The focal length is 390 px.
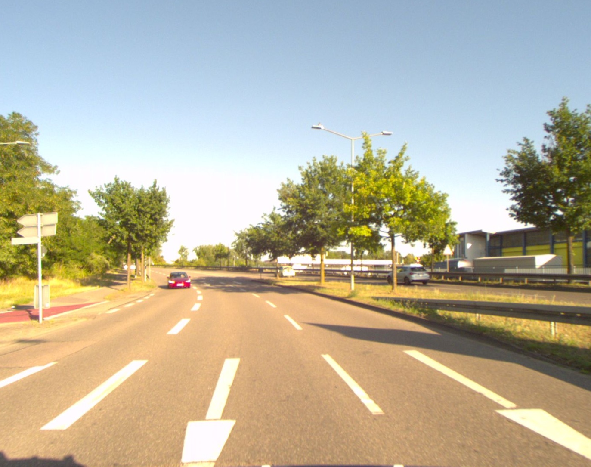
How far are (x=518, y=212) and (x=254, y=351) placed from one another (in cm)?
2193

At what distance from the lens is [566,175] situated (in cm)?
2241

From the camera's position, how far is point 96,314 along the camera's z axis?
1488cm

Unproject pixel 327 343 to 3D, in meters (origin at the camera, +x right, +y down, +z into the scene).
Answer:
(0.68, 2.45, 8.57)

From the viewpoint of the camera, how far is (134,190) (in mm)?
27734

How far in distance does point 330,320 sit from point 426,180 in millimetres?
12146

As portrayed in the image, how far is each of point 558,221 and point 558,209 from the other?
129 centimetres

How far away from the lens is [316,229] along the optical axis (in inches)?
1174

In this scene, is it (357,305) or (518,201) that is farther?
(518,201)

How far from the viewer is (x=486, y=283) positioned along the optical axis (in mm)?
27068

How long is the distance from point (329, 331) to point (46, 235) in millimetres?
9249

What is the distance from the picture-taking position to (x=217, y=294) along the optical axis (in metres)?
25.8

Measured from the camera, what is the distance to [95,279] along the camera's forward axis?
132 ft

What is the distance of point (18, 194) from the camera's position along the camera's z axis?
89.7 ft

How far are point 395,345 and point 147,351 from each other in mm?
5243

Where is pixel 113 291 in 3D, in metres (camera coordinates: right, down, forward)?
(-13.49, 4.31, 27.62)

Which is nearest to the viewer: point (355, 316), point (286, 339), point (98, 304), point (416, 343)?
point (416, 343)

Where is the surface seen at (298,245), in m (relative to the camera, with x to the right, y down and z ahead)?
(0.16, 1.13, 32.51)

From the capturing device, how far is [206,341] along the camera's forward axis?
29.8ft

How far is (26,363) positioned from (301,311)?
9328 mm

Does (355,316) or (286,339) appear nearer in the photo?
(286,339)

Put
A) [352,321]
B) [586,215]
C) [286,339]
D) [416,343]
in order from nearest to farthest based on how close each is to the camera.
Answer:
[416,343] < [286,339] < [352,321] < [586,215]

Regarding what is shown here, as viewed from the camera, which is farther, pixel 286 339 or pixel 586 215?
pixel 586 215
